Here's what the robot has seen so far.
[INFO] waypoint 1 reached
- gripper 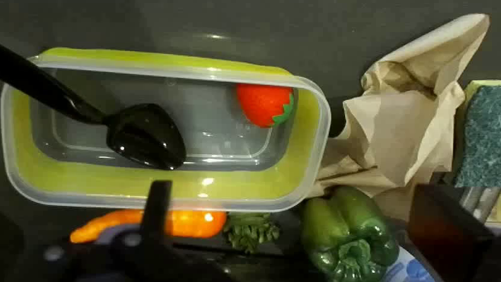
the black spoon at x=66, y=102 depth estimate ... 293 mm
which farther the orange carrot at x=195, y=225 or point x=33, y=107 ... The orange carrot at x=195, y=225
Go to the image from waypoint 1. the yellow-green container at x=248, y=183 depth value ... 396 mm
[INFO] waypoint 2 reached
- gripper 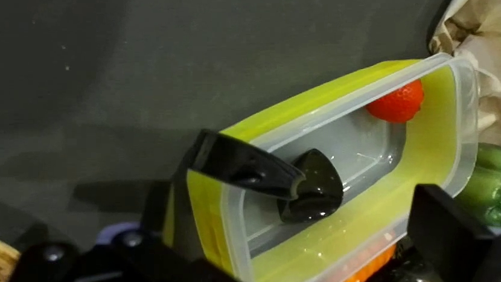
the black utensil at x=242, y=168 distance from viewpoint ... 211 mm
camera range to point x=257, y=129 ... 265 mm
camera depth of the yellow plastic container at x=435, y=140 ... 387 mm
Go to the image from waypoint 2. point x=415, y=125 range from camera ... 399 mm
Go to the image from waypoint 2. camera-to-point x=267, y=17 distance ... 306 mm
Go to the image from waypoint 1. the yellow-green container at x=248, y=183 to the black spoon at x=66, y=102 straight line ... 173 mm
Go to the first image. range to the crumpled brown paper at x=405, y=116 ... 386 mm
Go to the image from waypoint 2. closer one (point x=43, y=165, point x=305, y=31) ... Point x=43, y=165
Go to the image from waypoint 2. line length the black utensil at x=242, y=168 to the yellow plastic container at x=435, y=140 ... 238 mm
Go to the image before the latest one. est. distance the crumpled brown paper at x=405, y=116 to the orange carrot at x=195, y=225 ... 203 mm
